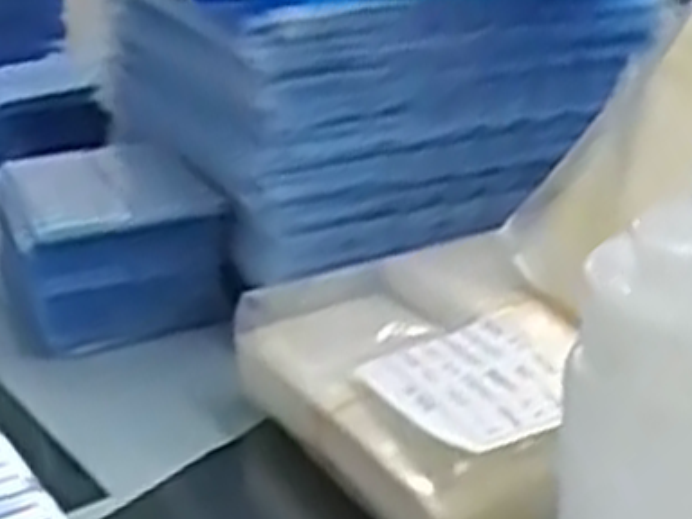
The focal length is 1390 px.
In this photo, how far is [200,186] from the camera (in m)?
0.73

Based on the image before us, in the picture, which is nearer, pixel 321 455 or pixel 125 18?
pixel 321 455

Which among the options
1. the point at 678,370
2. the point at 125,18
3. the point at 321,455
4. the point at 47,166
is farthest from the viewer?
the point at 125,18

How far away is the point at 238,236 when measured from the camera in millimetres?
724

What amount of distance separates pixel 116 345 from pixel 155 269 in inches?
1.82

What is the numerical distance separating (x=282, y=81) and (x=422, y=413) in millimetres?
198

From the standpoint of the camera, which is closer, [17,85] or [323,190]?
[323,190]

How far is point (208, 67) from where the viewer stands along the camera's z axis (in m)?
0.73

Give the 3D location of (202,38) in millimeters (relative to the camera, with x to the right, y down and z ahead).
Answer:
(-74, -114, 725)

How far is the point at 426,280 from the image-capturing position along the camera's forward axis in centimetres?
68.8

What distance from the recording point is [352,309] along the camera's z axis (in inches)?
26.14

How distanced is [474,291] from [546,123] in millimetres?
109

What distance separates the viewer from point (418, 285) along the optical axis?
27.09 inches

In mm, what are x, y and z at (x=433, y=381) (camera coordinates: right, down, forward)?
(36, 50, 568)

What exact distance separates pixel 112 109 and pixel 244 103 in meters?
0.22

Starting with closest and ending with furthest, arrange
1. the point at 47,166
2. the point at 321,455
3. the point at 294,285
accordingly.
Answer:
the point at 321,455 < the point at 294,285 < the point at 47,166

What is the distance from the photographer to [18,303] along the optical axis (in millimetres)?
734

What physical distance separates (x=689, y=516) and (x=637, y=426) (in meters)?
0.03

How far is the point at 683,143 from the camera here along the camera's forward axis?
56.2 cm

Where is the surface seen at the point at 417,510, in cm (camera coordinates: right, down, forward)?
(2.7, 9.6, 52.9)

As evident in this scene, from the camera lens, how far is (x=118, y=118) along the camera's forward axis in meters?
0.89

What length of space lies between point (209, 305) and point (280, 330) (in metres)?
0.11

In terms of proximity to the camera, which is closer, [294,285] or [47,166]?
[294,285]
